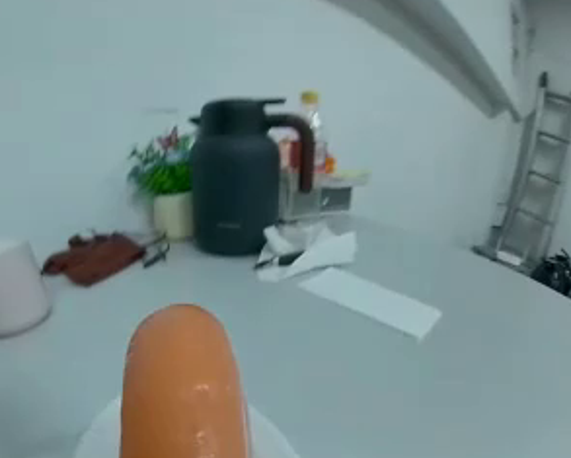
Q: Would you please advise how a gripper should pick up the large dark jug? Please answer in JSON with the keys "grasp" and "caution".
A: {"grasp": "Close firmly around the brown handle on its right side", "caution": "Keep it upright and lift slowly, as it may contain hot liquid"}
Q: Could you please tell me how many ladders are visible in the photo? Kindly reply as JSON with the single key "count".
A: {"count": 1}
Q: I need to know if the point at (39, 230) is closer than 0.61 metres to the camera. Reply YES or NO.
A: YES.
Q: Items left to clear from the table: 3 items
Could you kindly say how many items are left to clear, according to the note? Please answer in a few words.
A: 3 items left
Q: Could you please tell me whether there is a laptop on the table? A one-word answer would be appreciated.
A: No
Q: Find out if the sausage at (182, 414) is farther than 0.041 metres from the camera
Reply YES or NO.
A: YES.
